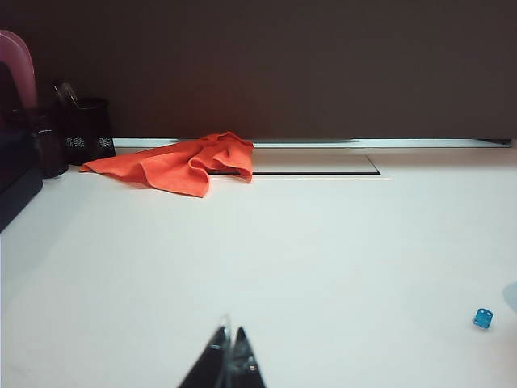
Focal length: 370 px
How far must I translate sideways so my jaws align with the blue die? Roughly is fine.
right by 194 millimeters

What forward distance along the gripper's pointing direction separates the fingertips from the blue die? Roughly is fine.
161 millimeters

